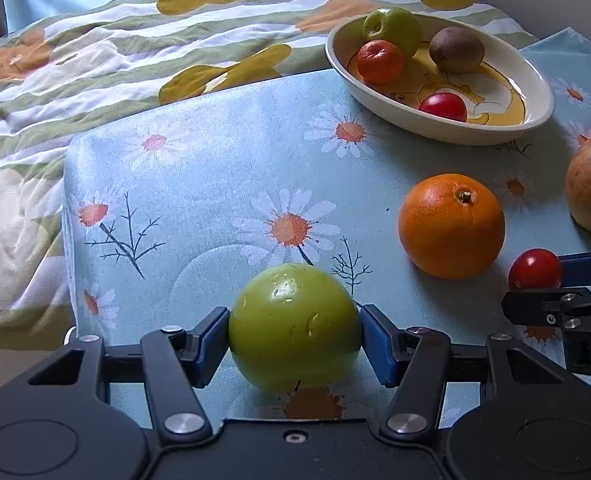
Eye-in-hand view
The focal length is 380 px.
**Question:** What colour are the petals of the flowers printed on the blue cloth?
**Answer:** White

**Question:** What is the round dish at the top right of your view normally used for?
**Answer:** It is normally used for holding or serving food.

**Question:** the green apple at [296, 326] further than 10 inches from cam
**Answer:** No.

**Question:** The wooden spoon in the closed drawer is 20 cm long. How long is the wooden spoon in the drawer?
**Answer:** 20 cm

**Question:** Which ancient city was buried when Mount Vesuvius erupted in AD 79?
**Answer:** Pompeii was buried by the eruption of Mount Vesuvius in AD 79.

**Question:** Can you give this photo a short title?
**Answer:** Gripping Fruit on a Daisy Tablecloth

